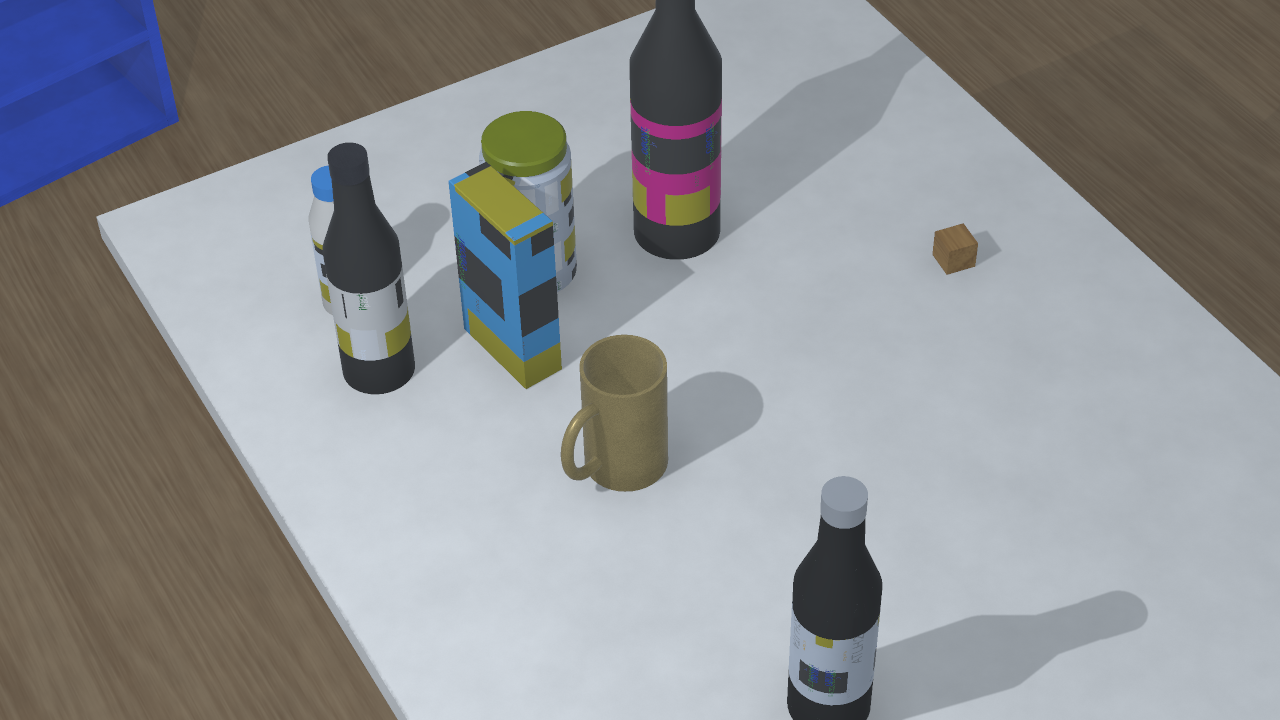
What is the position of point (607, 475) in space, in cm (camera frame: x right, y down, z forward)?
(-2.5, 9.0, 171.2)

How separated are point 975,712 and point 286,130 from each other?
6.025 feet

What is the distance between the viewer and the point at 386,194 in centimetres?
196.9

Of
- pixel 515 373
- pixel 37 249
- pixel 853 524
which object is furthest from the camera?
pixel 37 249

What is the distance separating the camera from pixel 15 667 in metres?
2.499

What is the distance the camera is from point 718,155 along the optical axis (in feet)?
6.067

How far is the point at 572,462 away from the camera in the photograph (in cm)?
166.9

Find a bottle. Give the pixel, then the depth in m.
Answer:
(365, 280), 1.706 m

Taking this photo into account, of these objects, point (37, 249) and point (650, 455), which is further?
point (37, 249)

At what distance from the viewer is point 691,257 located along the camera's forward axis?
1.904 m

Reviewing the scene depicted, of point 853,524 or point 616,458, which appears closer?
point 853,524

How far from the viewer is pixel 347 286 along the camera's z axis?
1712mm

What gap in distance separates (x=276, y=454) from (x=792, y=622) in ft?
1.571

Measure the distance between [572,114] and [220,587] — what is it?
0.843 meters

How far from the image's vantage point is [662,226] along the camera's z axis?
6.162ft

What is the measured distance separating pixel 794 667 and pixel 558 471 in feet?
0.980

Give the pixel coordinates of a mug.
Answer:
[620, 421]

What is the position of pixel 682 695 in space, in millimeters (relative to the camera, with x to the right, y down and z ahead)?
(31, 242, 1587)

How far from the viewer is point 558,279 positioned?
6.102ft
